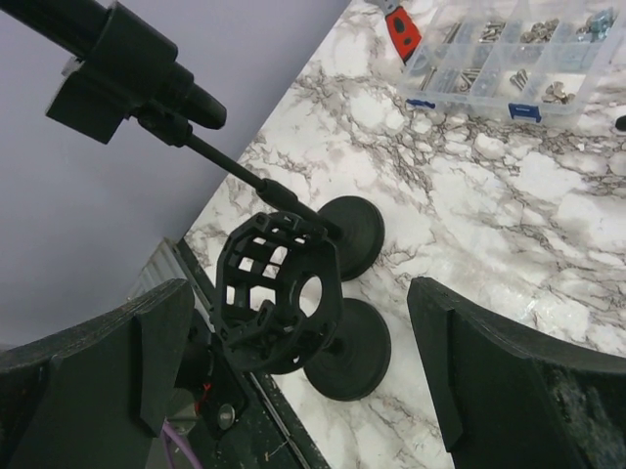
Operator: what depth is the surface at (x=58, y=306) at
[millimetres]
Robot: 684 mm
Operator: Compute the depth of the surface at (x=467, y=295) in camera coordinates. [millimetres]
Robot: 369 mm
Operator: How much distance lies between the surface at (x=312, y=196) and the surface at (x=464, y=105), point to point? [millimetres]
Robot: 224 mm
Operator: What's the camera's distance to the surface at (x=539, y=63)? [millimetres]
Robot: 391 mm
Operator: Distance of the surface at (x=489, y=198) from the lens? [millimetres]
Robot: 389 mm
Operator: How far is the surface at (x=464, y=105) from where the picture was taken? [millimetres]
Robot: 434 mm
